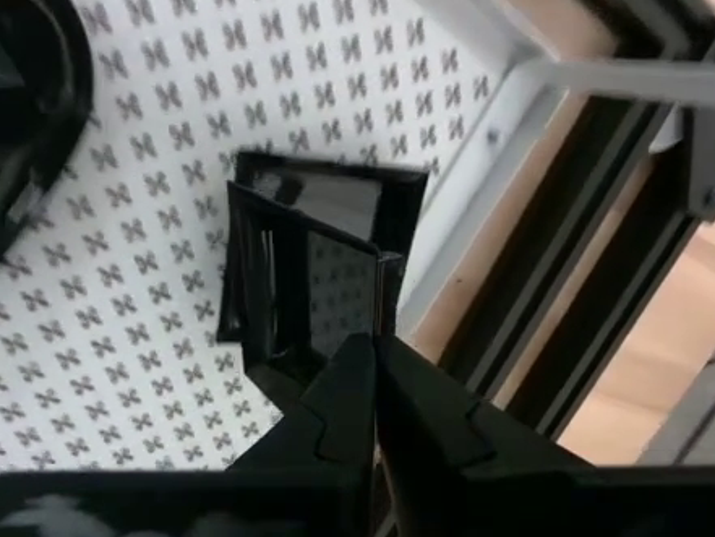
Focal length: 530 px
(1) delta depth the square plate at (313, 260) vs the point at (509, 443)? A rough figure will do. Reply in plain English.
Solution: By about 6 cm.
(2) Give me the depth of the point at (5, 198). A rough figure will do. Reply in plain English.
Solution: The camera is 13 cm from the point at (5, 198).
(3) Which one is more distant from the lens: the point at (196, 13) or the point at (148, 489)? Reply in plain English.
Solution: I'd go with the point at (196, 13).
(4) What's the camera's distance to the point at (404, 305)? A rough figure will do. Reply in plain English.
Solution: Roughly 21 cm from the viewpoint.
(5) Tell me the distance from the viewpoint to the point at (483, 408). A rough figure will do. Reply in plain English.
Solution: The depth is 7 cm.
